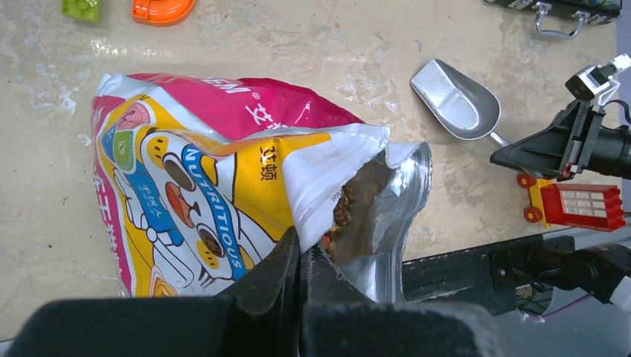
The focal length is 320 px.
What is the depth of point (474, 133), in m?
0.500
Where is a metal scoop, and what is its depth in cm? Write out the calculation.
Position in the image: (463, 103)
Edges: (445, 127), (485, 87)
Size in pixels = √((485 − 445)² + (127 − 87)²) = 57 px
Actual size ≈ 8.6 cm
Distance = focal length × actual size ÷ size in pixels = 320 × 8.6 ÷ 57 = 48.3 cm
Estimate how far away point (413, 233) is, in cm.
50.1
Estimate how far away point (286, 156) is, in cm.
14.1
